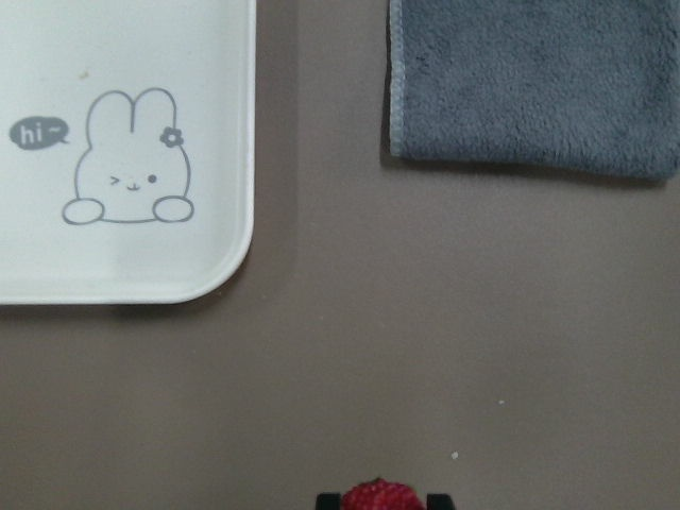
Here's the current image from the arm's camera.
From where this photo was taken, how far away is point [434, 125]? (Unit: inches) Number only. 8.0
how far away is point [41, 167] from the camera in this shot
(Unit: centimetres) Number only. 22.4
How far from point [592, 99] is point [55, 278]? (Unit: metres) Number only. 0.242
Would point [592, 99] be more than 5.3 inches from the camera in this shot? Yes.
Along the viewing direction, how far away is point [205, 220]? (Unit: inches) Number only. 8.5
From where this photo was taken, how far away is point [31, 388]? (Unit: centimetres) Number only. 21.1
